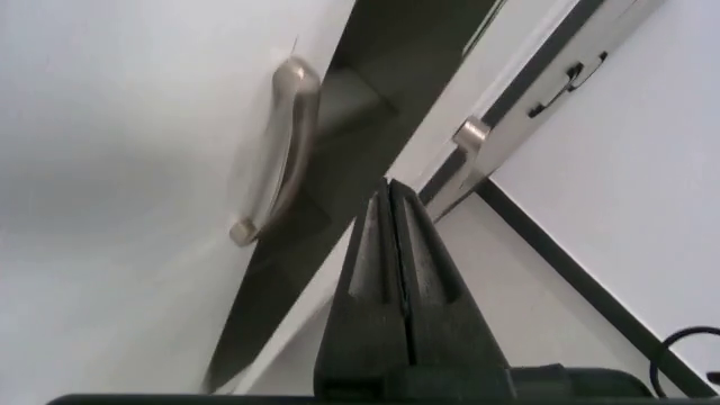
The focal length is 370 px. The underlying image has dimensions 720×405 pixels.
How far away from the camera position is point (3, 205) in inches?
4.41

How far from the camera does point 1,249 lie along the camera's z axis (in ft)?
0.393

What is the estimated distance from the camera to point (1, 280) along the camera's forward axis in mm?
126

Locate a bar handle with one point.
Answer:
[302,135]

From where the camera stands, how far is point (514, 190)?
124.5 cm
